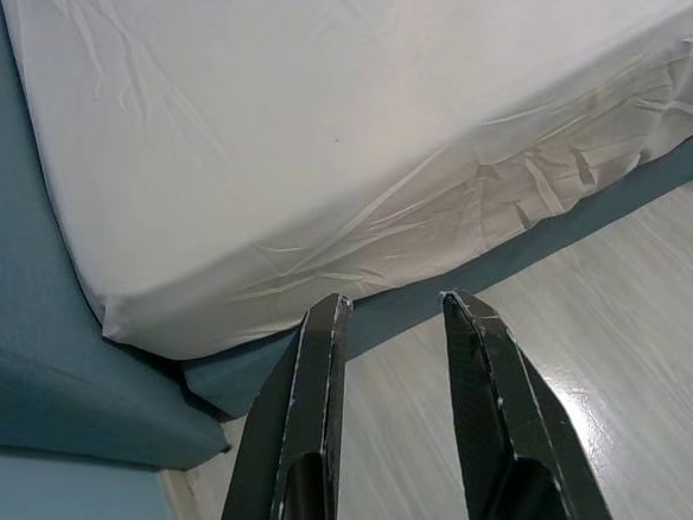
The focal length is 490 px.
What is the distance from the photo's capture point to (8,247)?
403 mm

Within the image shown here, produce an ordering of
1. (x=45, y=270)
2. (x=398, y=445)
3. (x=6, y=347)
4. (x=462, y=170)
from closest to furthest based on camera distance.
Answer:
(x=6, y=347) < (x=45, y=270) < (x=462, y=170) < (x=398, y=445)

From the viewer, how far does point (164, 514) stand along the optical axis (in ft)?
2.22

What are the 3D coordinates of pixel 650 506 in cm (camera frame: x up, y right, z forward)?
(-35.8, 44.2, 69.0)

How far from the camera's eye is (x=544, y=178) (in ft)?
1.95

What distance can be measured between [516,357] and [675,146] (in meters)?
0.80

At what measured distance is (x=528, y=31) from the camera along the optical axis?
0.53m

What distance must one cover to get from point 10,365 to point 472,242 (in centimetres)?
51.1

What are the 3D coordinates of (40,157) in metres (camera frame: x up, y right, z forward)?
(0.116, -0.344, 0.555)

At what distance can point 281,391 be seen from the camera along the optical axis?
0.08 m

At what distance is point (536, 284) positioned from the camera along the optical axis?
0.86 meters

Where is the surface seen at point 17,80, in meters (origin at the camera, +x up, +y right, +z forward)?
(0.220, -0.403, 0.605)

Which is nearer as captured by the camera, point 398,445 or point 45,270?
point 45,270

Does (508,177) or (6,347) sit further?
(508,177)

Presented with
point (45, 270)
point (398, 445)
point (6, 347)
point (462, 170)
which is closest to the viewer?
point (6, 347)

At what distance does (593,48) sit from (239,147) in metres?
0.39

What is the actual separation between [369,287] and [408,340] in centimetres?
25.0

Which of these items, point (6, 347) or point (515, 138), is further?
point (515, 138)

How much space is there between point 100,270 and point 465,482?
0.47 m

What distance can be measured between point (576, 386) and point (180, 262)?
0.64 m

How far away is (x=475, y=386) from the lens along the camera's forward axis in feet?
0.28

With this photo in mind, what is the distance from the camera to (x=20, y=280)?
1.296ft

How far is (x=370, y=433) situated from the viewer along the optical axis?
758mm
